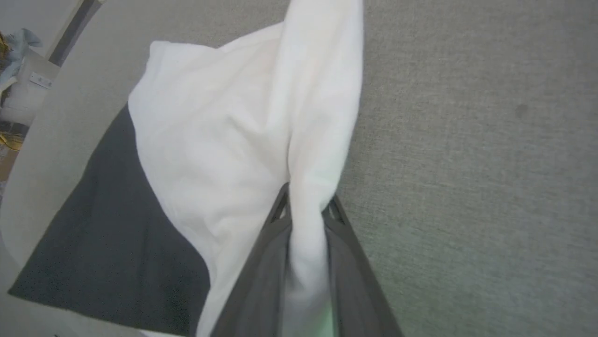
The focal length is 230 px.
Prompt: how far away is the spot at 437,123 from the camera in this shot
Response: 4.9 in

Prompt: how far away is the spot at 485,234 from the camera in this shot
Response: 4.0 in

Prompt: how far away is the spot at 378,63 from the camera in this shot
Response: 5.8 in

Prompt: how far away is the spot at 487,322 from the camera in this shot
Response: 3.7 in

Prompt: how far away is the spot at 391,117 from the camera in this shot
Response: 5.2 in

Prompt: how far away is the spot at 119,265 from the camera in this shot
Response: 6.7 in

